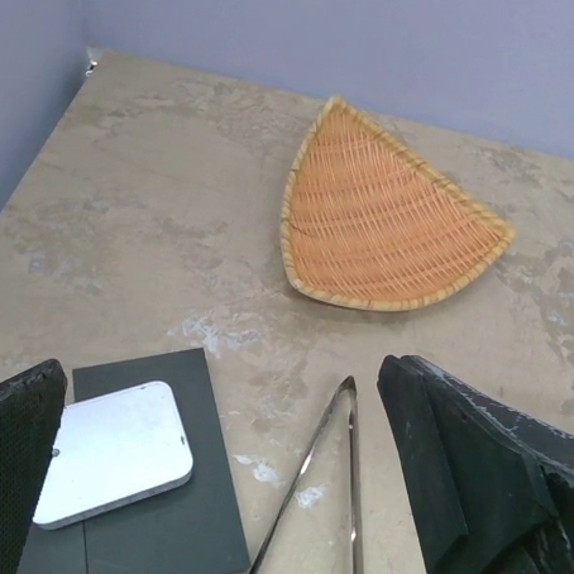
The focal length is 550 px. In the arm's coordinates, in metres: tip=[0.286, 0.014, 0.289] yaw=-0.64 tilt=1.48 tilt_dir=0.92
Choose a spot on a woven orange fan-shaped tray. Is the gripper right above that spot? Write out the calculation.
Woven orange fan-shaped tray: pixel (391, 239)
Where the gripper would land: (205, 544)
Offset right in the picture ~ 0.164 m
Offset up in the picture ~ 0.278 m
Picture right, in the arm's axes = (cos(yaw), sin(yaw)) = (cos(-0.64), sin(-0.64)) = (0.802, -0.597)
Picture up, in the arm's axes = (-sin(yaw), cos(yaw)) = (0.597, 0.802)
Move = offset right * picture right + offset up * picture up = 0.164 * (0.802, -0.597) + 0.278 * (0.597, 0.802) = (0.297, 0.125) m
Goal = tip + move = (0.286, 0.014) + (0.297, 0.125) = (0.583, 0.139) m
Length of the move = sqrt(0.297**2 + 0.125**2) = 0.322 m
Lined up (within 0.02 m)? 0.322 >= 0.02, so no
